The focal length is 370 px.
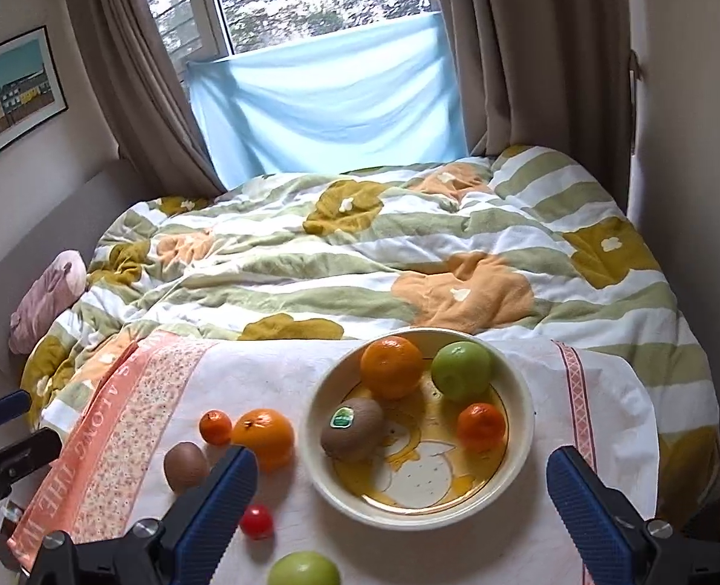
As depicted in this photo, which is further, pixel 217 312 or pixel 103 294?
pixel 103 294

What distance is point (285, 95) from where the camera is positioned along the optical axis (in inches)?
55.00

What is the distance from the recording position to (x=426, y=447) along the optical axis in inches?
11.51

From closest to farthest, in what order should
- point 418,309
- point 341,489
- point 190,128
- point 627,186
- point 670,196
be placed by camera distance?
point 341,489
point 418,309
point 670,196
point 627,186
point 190,128

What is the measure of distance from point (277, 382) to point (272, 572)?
0.729 ft

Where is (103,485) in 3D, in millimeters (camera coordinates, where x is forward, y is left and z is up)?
(337, 335, -222)

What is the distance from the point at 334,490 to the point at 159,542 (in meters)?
0.226

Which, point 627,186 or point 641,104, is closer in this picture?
point 641,104

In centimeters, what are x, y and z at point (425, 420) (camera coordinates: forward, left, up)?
(31.3, -5.8, -11.4)

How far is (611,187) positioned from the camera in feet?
3.567

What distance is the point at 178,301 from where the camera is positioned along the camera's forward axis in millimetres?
986

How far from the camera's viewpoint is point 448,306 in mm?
683

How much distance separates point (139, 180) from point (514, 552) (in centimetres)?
192.7

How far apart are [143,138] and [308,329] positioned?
136.2 cm

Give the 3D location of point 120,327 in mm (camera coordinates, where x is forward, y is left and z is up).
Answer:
(983, 755, -77)

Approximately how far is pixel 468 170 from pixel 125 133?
5.009 ft

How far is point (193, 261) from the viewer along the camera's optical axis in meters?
1.082

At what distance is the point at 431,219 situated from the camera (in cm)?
84.5

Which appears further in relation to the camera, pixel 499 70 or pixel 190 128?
pixel 190 128

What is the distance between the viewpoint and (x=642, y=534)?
0.165ft

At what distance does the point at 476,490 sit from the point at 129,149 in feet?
6.264

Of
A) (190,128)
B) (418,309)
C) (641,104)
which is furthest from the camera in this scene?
(190,128)

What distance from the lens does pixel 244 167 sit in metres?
1.637
